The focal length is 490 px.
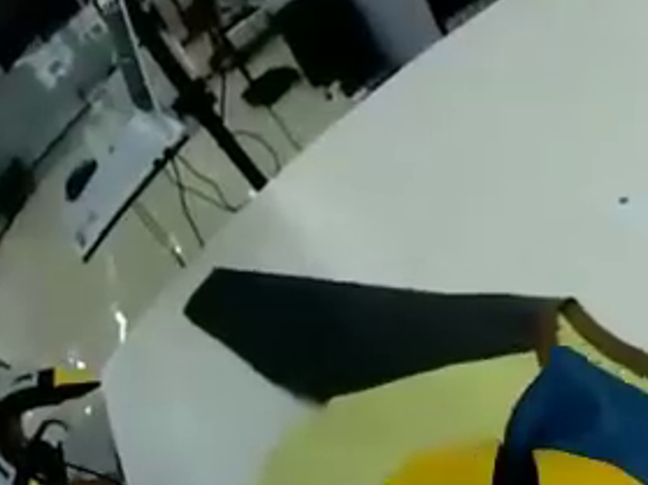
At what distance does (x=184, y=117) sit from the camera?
0.84 metres

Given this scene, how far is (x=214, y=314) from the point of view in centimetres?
59.9

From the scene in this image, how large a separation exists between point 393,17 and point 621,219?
216.0cm

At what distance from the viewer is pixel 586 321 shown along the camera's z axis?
1.056 ft

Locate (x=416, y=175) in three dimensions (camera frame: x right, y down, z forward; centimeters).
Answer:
(10.6, -7.8, 55.6)

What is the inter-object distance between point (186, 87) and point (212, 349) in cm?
51.5

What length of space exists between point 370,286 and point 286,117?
101.11 inches

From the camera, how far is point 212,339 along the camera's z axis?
1.888ft

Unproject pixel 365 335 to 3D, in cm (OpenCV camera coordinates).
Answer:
(3.6, 8.4, 44.0)

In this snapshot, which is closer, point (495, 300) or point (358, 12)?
point (495, 300)

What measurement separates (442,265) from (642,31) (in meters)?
0.44

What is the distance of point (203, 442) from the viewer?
1.580 ft

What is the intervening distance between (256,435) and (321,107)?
96.60 inches

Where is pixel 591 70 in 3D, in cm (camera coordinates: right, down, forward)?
(31.8, -21.8, 51.3)

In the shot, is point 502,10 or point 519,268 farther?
point 502,10

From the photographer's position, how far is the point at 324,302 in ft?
1.64

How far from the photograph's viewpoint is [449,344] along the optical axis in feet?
1.25

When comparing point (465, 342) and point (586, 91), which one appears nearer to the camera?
point (465, 342)

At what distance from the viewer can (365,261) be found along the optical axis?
1.670ft

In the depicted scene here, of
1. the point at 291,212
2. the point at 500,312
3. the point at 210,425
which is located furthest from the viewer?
the point at 291,212

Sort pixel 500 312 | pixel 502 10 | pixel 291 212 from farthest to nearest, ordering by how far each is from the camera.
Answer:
pixel 502 10 → pixel 291 212 → pixel 500 312

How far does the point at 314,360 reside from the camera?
45.7 cm

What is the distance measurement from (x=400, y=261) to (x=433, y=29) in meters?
1.94
